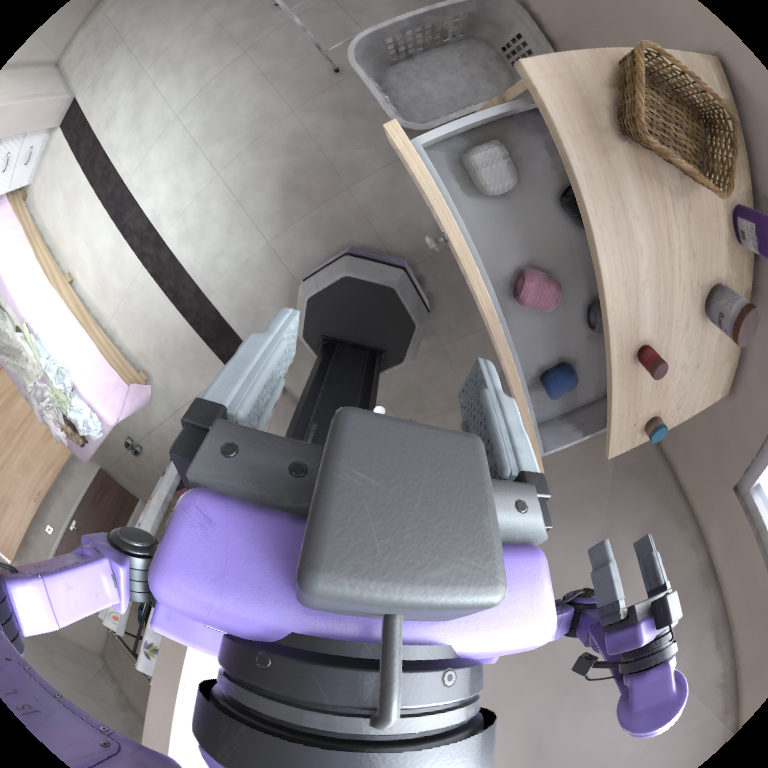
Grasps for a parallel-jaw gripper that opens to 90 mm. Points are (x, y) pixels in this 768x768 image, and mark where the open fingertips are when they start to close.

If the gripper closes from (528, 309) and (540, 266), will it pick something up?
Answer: Yes

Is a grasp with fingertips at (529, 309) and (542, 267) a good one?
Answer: Yes

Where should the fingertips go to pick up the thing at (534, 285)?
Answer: [[526, 309], [545, 267]]

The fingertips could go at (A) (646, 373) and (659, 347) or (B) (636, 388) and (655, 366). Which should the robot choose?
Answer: A

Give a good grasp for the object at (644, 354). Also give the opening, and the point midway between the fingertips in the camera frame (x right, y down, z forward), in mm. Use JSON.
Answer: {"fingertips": [[641, 372], [661, 349]], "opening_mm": 56, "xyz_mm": [455, -39, 364]}

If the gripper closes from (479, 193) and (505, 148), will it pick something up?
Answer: No

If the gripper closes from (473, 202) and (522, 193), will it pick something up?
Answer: No

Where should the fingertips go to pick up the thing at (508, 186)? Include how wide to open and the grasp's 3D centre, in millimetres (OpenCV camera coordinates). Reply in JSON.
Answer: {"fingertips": [[463, 177], [512, 157]], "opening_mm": 87, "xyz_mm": [158, -330, 351]}

